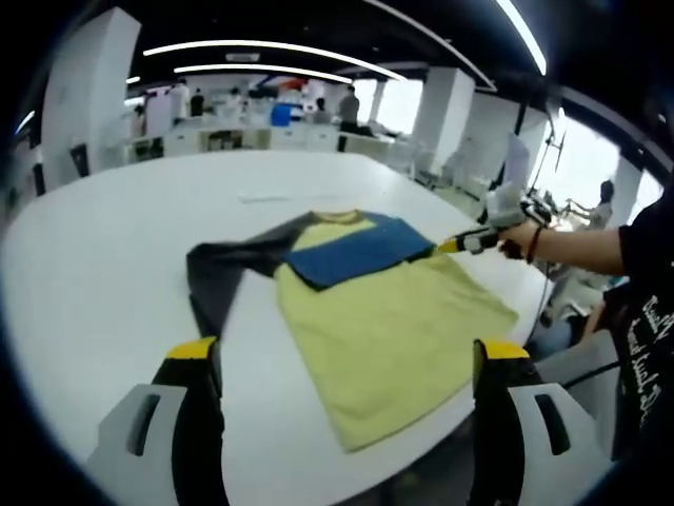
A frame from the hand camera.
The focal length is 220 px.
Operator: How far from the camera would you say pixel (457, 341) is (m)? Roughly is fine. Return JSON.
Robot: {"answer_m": 0.28}
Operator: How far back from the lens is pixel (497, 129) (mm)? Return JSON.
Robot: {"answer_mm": 3232}
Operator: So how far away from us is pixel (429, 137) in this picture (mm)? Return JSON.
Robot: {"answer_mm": 3812}
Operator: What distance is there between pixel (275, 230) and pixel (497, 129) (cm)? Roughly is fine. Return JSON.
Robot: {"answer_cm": 485}
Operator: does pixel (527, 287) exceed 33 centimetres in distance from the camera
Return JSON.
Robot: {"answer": true}
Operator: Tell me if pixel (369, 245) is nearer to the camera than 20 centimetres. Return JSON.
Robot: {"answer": false}
